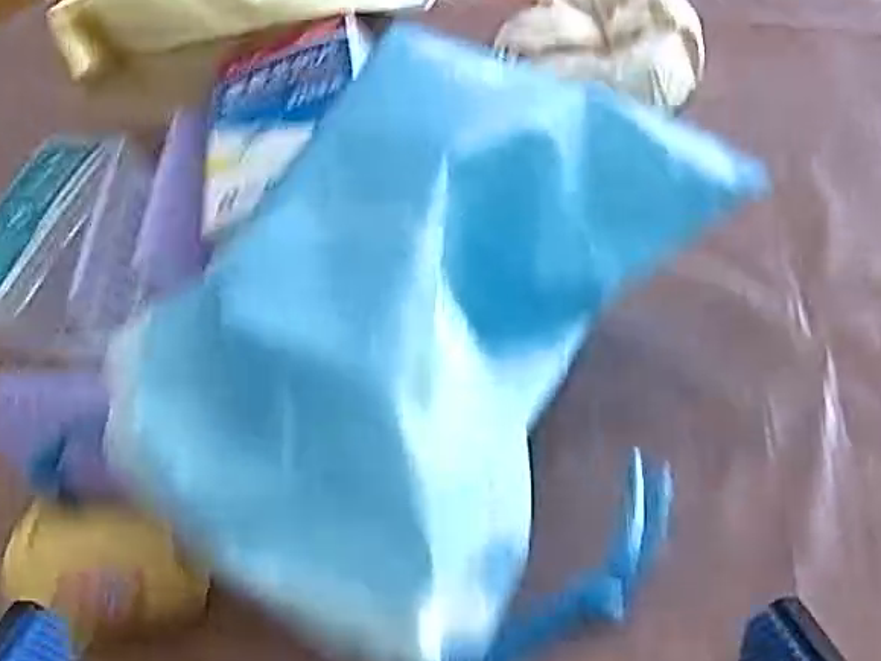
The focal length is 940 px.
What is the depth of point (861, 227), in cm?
21.0
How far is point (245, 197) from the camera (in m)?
0.227
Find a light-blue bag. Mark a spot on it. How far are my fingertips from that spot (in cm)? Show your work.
Where the fingertips would meet: pixel (420, 635), depth: about 12.9 cm
Light-blue bag: pixel (326, 411), depth: about 16.4 cm
Forward = object depth - fingertip depth = 16.4 - 12.9 = 3.5 cm
Right of the fingertips: about -1.6 cm
Down from the fingertips: about -3.0 cm
Distance = sqrt(forward^2 + right^2 + down^2) = sqrt(3.5^2 + (-1.6)^2 + (-3.0)^2) = 4.9 cm
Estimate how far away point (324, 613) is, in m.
0.170
